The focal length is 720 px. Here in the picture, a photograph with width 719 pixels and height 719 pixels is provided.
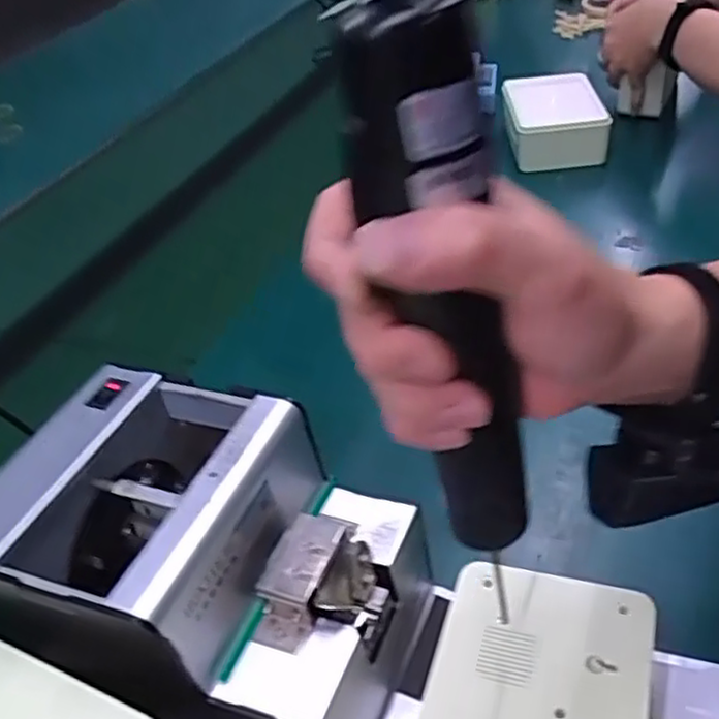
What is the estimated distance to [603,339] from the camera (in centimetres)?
22.1

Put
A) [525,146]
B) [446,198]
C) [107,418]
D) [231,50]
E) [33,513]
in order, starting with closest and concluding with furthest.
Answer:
[446,198]
[33,513]
[107,418]
[525,146]
[231,50]

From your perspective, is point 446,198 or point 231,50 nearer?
point 446,198

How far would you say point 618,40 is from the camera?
2.546 feet

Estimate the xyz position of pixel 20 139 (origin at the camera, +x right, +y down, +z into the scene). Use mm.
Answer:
(-480, -317, 1117)

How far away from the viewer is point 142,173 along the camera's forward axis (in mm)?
1472

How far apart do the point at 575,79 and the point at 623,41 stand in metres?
0.066

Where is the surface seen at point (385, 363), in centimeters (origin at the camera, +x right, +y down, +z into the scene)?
(0.9, 0.1, 23.0)

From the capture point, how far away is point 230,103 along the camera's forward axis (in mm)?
1456

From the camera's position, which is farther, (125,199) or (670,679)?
(125,199)

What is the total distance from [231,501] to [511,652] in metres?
0.152

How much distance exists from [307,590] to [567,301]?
0.655 ft

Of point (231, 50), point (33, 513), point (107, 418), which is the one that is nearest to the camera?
point (33, 513)

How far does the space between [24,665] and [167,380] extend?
0.478 feet

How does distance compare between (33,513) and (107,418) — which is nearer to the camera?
(33,513)

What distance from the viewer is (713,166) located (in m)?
0.860

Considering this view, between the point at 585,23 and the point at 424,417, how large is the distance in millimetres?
1064

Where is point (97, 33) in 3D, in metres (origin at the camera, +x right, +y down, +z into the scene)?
(-0.481, -0.614, 1.437)

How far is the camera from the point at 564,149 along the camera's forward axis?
0.771 m

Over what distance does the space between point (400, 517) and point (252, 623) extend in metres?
0.086

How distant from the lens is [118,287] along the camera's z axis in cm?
73.2

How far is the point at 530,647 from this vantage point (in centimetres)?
34.3

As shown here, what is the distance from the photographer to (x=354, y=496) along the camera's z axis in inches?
15.71
